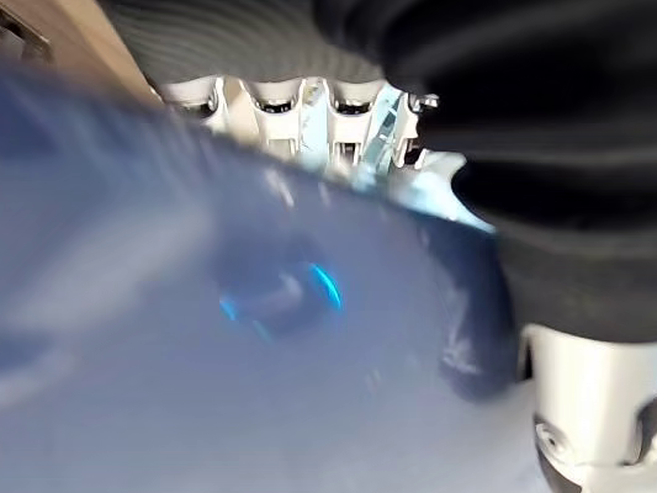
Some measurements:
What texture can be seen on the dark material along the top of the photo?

Fine ridges or ribbing

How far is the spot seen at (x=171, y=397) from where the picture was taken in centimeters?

The camera is 9.2 cm from the spot seen at (x=171, y=397).

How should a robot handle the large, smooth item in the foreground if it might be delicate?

Grip it gently and move it slowly so it doesn't get creased or scratched.

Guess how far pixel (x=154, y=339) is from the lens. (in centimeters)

The camera is 9.2 cm from pixel (x=154, y=339).

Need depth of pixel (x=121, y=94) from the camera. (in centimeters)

9.1 cm or so.

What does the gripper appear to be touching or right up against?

It appears to be up against a large, shiny blue item.

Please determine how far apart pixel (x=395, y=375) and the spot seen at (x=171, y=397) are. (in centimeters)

Around 6.3 cm.

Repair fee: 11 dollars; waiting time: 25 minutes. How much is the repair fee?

11 dollars

